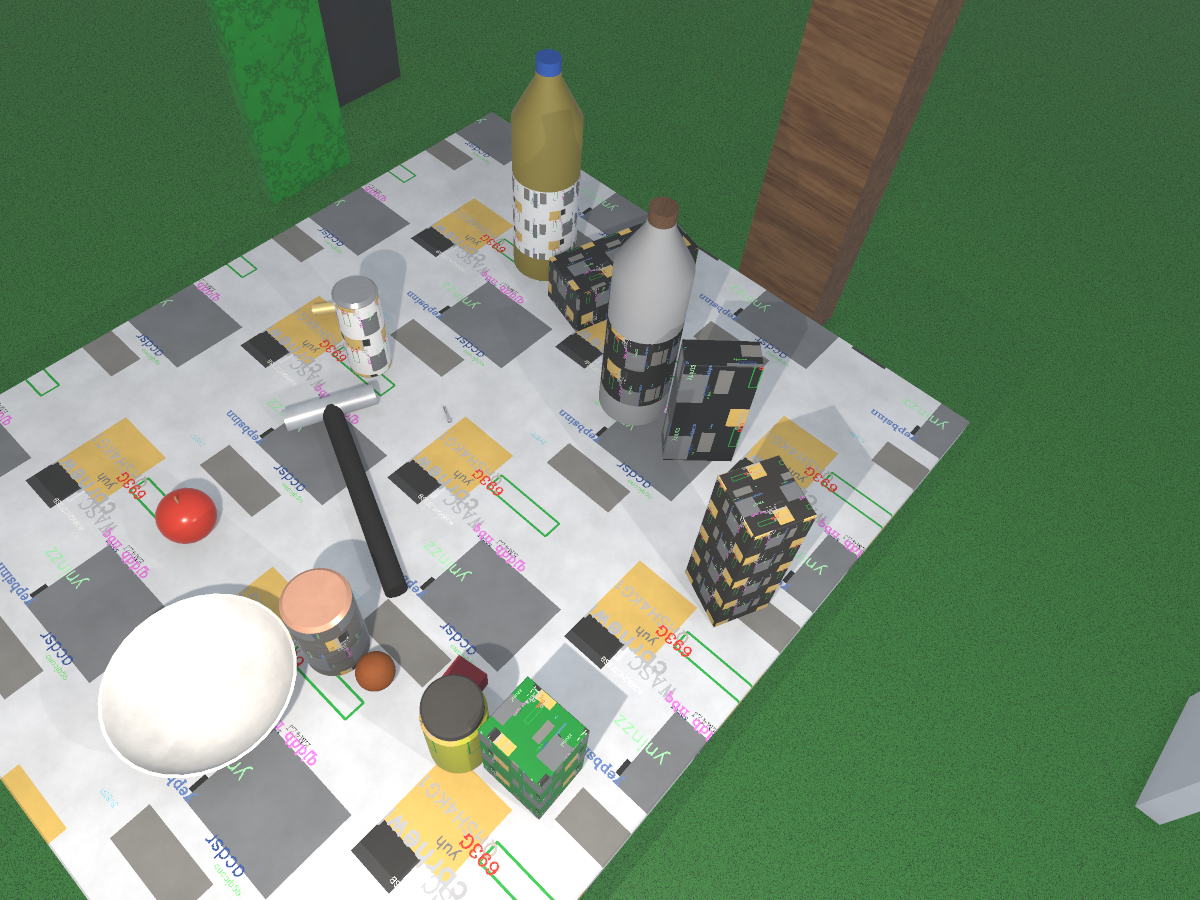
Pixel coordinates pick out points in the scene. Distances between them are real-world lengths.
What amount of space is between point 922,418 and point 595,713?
579mm

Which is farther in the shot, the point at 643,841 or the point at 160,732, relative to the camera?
the point at 643,841

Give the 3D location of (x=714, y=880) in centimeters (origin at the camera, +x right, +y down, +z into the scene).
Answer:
(21.8, 81.8, 165.3)

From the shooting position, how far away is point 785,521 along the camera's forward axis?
79.0 cm

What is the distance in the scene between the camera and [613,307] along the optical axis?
95.4cm

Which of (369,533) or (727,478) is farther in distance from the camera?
(369,533)

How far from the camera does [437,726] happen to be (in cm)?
75.0

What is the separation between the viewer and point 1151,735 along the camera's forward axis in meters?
1.87

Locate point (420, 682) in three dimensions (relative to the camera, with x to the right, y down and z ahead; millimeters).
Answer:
(-184, 239, 893)

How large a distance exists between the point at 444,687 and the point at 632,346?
1.382 feet

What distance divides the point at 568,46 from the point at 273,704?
2.88 m

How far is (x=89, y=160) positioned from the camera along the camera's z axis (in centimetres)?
265.0

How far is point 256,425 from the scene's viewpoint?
1055mm

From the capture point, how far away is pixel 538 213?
1.12 meters

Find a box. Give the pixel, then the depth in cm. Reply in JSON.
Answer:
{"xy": [533, 746], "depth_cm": 73.9}

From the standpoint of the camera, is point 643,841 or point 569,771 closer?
point 569,771

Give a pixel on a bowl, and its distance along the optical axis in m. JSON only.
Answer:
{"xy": [197, 685], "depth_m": 0.872}

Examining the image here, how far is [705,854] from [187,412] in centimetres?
125.0

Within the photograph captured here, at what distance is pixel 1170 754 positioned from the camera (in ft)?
5.91
